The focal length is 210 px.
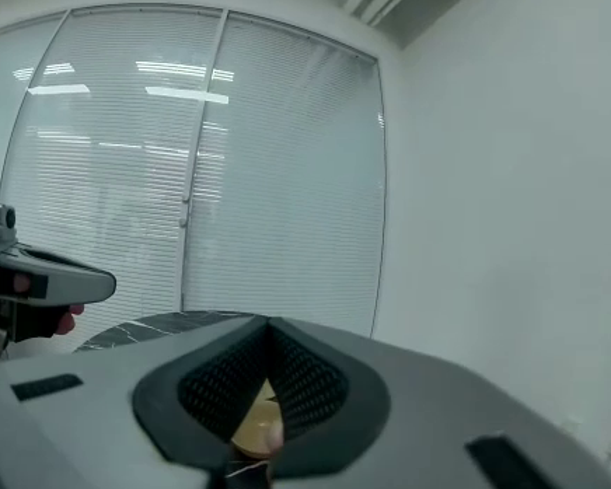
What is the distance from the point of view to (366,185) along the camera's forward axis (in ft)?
3.82

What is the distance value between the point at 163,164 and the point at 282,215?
0.60 meters

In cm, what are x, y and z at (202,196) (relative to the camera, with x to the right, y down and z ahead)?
(-45.7, -20.9, 85.2)

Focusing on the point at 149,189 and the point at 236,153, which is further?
the point at 236,153

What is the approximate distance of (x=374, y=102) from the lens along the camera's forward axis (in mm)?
1175

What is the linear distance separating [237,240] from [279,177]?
14.33 inches

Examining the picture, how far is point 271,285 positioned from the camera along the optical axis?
3.281ft

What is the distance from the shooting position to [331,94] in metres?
1.06

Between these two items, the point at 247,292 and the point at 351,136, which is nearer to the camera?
the point at 247,292

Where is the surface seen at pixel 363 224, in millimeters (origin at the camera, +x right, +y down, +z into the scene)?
(322, -104, 1171)

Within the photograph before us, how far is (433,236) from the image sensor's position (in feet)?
3.27

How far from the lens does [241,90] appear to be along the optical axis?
2.843ft

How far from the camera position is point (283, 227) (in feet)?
3.29

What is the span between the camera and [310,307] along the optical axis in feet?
3.55

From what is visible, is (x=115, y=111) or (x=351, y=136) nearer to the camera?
(x=115, y=111)

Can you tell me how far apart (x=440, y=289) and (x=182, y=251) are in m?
1.17

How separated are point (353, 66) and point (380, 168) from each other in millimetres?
722

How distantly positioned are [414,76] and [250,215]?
138.8 centimetres

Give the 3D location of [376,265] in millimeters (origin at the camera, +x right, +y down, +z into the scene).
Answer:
(405, 123, 1221)

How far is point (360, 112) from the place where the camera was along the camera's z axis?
1136mm

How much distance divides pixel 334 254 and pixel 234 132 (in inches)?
31.07
